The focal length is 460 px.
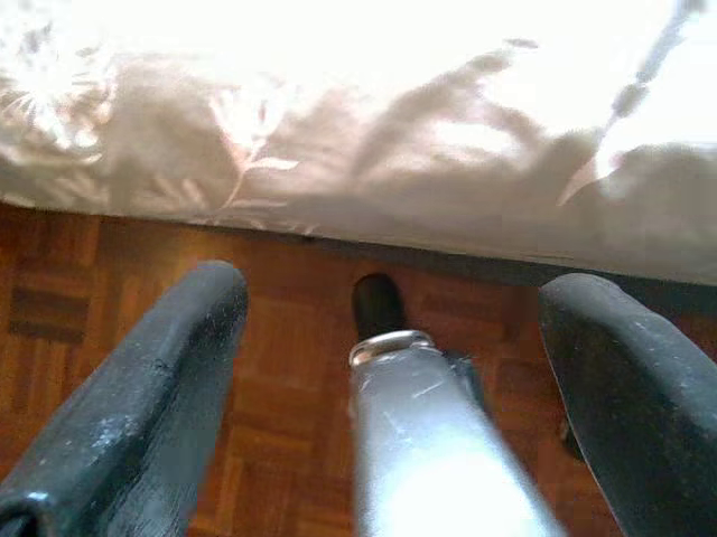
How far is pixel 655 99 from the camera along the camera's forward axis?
23.0 cm

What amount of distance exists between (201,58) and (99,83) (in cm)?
6.7

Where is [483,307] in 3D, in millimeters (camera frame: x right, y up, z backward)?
(186, -60, -674)

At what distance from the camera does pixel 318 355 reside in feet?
2.278

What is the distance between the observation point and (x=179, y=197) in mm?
312

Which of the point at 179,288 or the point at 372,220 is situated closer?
the point at 179,288

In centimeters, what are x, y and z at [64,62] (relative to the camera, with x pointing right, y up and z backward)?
(-17.4, 12.1, -26.8)

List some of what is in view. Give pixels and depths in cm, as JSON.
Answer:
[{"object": "wooden floor", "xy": [101, 323], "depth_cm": 72.2}]

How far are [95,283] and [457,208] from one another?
2.151 feet

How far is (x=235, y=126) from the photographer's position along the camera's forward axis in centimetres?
26.5

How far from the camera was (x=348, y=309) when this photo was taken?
0.688 metres

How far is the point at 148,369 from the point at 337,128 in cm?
21.4

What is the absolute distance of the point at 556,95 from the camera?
233 millimetres

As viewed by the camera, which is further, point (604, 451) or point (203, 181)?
point (203, 181)

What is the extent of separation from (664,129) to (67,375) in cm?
84.1

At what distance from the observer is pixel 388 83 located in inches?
9.61

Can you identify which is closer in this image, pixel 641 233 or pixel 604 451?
pixel 604 451

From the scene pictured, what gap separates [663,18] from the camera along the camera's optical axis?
0.745 ft
